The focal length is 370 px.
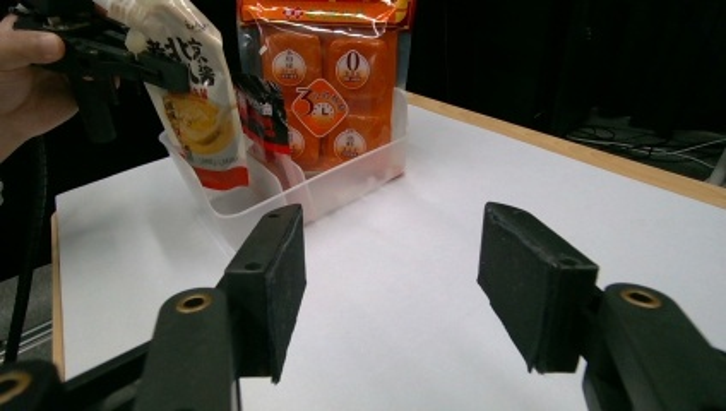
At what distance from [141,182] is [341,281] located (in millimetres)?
337

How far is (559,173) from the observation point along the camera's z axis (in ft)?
1.32

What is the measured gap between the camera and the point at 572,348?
7.4 centimetres

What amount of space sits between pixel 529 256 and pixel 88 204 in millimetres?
527

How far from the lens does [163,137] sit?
36.8 centimetres

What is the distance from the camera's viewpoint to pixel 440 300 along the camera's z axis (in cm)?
28.1

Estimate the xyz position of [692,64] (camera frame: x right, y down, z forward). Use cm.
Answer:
(145.7, -62.8, 162.6)

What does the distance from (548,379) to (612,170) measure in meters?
0.30

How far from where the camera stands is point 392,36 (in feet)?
1.24

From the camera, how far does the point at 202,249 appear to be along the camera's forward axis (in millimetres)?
362

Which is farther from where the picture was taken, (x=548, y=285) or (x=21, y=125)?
(x=21, y=125)

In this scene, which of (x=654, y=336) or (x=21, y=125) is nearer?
(x=654, y=336)

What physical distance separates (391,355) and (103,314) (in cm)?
24.1

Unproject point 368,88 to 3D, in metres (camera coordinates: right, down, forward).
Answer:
(0.008, -0.125, 0.391)

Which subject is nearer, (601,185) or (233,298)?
(233,298)

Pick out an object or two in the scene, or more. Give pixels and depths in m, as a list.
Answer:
- pouch [201,112]: 0.304 m

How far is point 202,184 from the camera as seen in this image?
34.9cm

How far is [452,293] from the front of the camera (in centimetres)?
28.5
